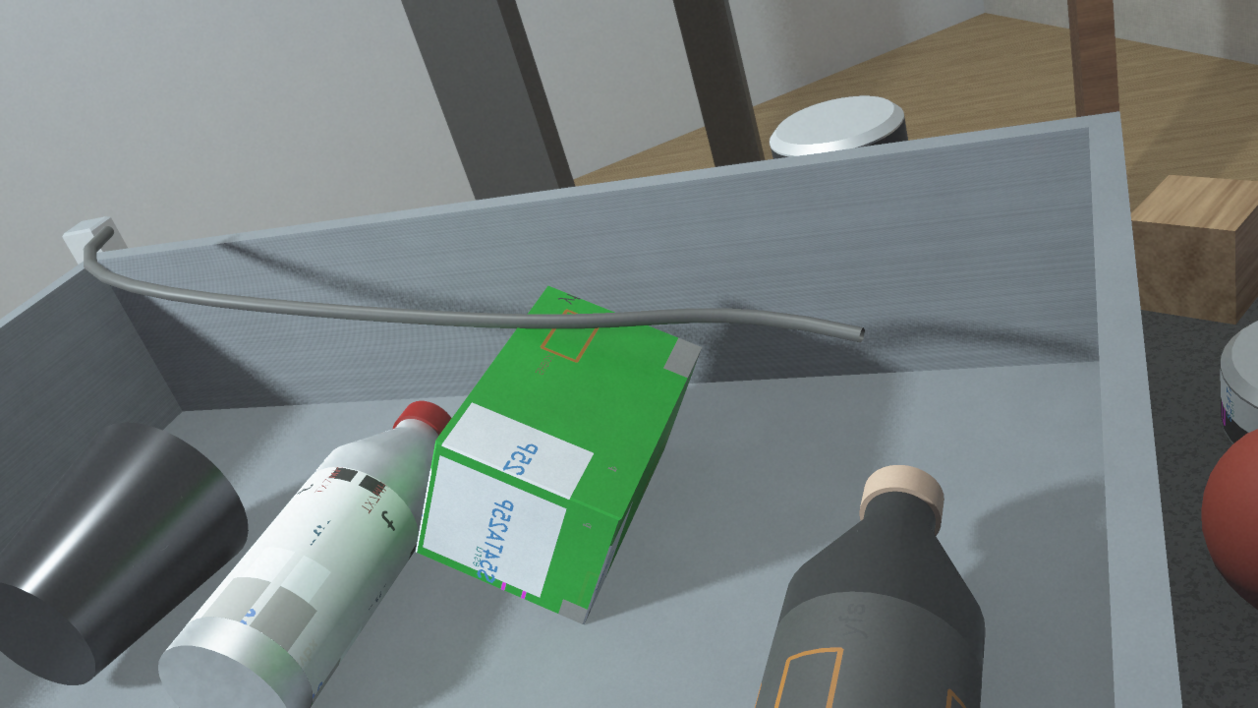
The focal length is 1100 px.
Of the box at (554, 456) and the block at (1198, 248), the one nearer the lens is the box.
Seen from the camera, of the point at (1172, 371) and the point at (674, 27) the further one is the point at (674, 27).
distance from the point at (1172, 371) to the box at (554, 456) is roughly 29 cm
As far as I can tell, the bottle at (310, 576) is 45 cm from the camera.
The camera sees the point at (1072, 304) at a depth of 50 cm.
From the bottle at (310, 576) to the block at (1198, 248) it is 42 cm.
The depth of the point at (10, 639) is 49 cm.
The point at (536, 218) has a depth from the camera of 57 cm.
